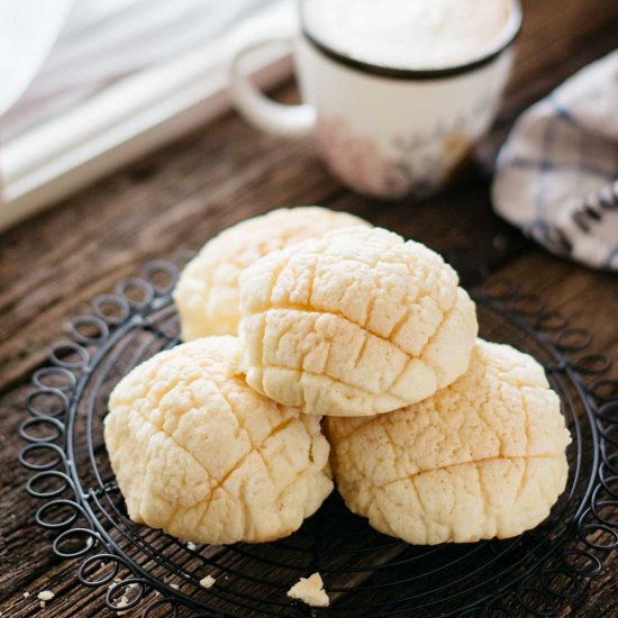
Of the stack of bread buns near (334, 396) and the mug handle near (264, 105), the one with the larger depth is the mug handle.
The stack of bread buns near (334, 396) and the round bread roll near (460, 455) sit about 5 cm from each other.
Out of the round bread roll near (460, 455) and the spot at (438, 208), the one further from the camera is the spot at (438, 208).
